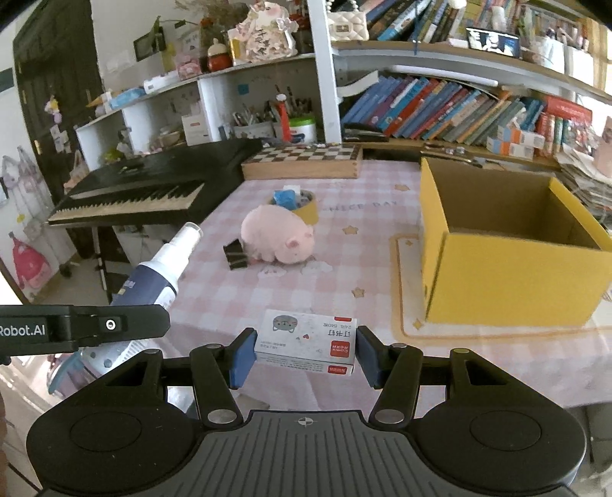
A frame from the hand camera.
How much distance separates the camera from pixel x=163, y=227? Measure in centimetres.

112.4 centimetres

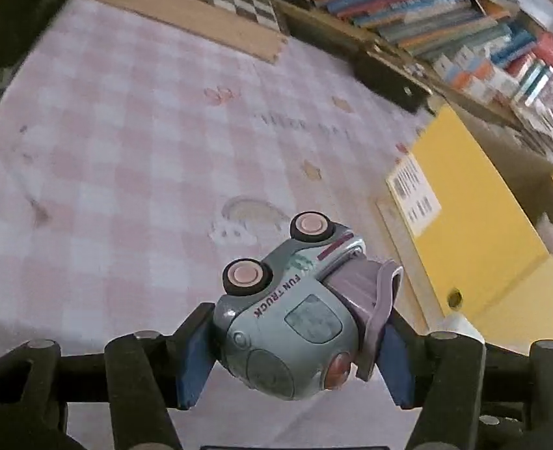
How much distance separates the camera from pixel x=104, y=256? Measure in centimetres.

29.4 centimetres

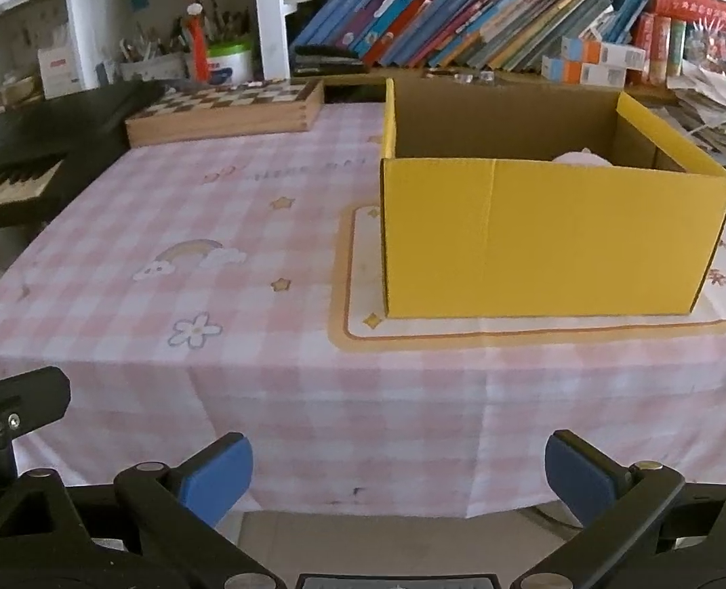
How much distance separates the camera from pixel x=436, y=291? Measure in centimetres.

33.1 centimetres

